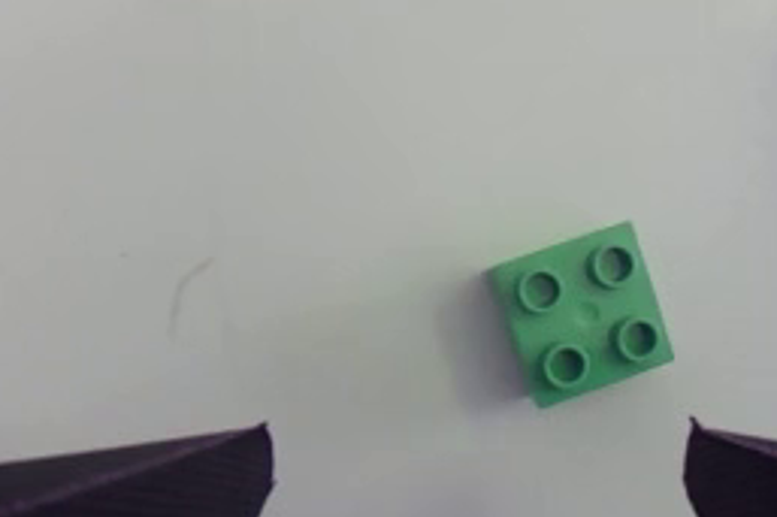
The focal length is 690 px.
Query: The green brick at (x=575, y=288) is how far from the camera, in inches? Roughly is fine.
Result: Maybe 6in.
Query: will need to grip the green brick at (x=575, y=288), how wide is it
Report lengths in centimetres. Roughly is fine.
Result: Something like 3cm.
